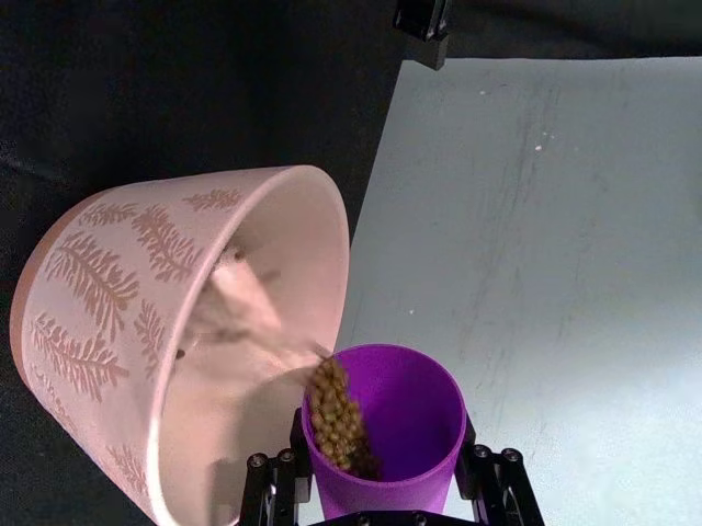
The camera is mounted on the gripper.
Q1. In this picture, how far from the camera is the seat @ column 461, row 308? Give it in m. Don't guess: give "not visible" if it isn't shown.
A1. not visible

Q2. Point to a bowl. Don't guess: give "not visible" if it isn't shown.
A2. column 122, row 274

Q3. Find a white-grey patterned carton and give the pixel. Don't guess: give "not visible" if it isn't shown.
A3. not visible

